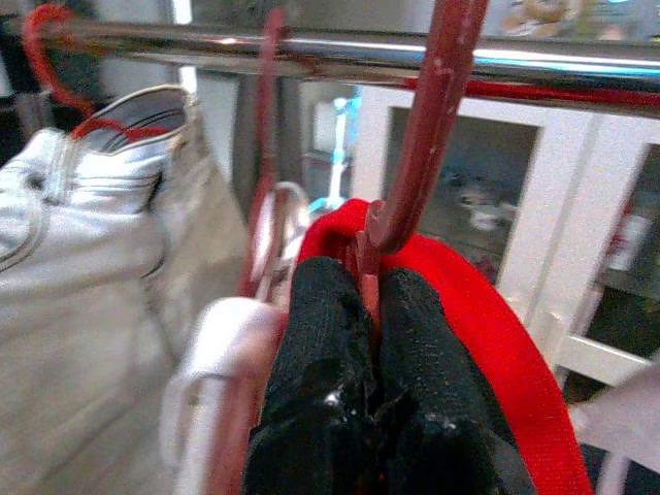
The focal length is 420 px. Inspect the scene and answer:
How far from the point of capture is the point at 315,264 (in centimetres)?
8.5

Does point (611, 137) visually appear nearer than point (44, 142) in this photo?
No

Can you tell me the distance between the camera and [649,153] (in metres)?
0.574

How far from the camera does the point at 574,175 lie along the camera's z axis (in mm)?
632

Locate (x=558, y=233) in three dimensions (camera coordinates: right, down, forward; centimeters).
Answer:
(37.3, -1.4, 66.6)

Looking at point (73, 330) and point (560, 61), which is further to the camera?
point (73, 330)

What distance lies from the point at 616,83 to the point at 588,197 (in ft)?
1.947

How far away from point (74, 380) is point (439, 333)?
1.065ft

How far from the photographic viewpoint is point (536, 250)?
690 mm

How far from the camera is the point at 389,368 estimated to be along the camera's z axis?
64 millimetres

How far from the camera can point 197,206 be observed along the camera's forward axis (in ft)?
1.179

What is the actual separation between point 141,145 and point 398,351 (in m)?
0.287

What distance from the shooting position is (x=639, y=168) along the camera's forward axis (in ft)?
1.923

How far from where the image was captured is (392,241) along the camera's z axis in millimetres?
72

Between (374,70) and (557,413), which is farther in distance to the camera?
(374,70)

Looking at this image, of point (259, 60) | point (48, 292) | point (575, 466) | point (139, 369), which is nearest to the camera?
point (575, 466)

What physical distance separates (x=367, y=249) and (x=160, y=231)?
28.0cm

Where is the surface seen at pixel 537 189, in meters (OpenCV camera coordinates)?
(0.340, -0.086, 0.668)

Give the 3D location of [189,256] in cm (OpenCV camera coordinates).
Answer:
(-12.4, 1.3, 37.4)

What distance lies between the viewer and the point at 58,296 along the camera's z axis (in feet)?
0.885

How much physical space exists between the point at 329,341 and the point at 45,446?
32.0 cm

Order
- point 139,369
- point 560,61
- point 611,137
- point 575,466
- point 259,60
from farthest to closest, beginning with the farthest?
point 611,137 > point 139,369 > point 259,60 > point 560,61 > point 575,466
